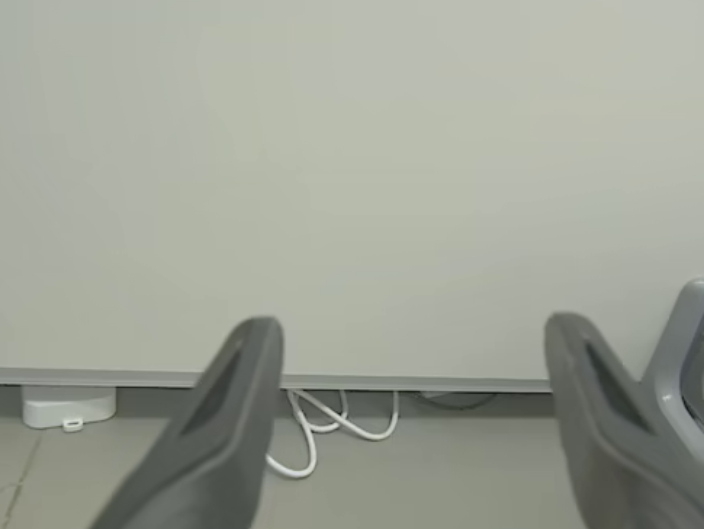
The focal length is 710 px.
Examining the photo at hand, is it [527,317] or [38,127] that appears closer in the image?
[38,127]

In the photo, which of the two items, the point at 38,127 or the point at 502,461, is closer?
the point at 38,127

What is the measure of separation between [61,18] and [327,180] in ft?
0.849

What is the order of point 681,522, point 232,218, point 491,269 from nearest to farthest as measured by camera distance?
point 681,522 → point 232,218 → point 491,269

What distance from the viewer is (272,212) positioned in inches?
27.90

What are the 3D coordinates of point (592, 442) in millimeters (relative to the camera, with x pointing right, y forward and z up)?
(25, 72, -19)

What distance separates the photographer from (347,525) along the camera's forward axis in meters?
0.734

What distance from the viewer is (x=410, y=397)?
93.2cm

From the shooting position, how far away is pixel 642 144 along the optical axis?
72.7 centimetres

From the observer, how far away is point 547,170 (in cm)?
72.8

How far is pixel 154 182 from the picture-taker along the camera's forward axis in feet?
2.220

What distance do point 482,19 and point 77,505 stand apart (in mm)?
602

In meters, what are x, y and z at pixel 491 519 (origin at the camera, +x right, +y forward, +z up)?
(0.155, 0.766, -0.283)

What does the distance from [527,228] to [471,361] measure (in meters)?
0.182

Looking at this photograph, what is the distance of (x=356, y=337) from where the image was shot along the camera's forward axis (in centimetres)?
79.7

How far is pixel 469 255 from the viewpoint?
2.512 ft

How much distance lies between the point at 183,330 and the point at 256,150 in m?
0.213

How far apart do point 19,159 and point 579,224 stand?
552 mm

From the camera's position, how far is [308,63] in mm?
642

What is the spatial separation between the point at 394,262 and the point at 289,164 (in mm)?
155

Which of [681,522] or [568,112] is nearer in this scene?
[681,522]

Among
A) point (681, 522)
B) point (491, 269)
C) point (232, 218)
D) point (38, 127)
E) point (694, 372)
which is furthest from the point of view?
point (694, 372)

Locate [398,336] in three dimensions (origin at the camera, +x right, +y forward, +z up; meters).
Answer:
(0.054, 0.806, -0.082)
